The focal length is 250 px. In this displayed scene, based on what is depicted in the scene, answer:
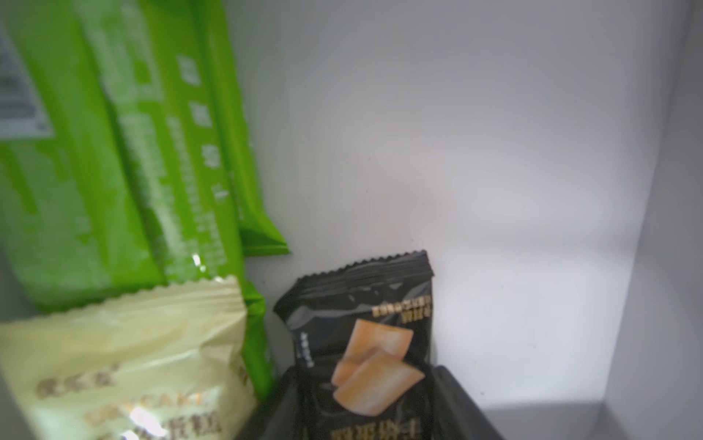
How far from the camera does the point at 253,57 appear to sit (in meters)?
0.067

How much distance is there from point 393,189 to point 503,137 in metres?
0.037

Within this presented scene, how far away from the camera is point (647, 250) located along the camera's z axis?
85 mm

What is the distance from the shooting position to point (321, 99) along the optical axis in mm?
71

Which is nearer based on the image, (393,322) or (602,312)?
(393,322)

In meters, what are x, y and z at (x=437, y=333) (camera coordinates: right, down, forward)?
(0.030, 0.037, 0.091)

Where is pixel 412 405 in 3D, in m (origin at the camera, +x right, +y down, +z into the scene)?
(0.017, 0.050, 0.074)

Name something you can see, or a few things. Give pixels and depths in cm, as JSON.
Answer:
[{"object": "black cookie packet", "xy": [365, 323], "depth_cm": 6.8}]

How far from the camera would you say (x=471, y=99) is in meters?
0.073

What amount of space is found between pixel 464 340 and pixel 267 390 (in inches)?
2.75

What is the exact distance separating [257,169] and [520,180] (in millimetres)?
83

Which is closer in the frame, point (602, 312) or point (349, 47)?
point (349, 47)

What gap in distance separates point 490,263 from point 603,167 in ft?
0.148

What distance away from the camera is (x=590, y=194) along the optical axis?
8.1 cm

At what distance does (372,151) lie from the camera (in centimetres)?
7.5

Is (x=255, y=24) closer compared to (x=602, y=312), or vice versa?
(x=255, y=24)

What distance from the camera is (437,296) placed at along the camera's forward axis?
0.287 feet

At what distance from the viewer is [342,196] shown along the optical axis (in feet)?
0.256
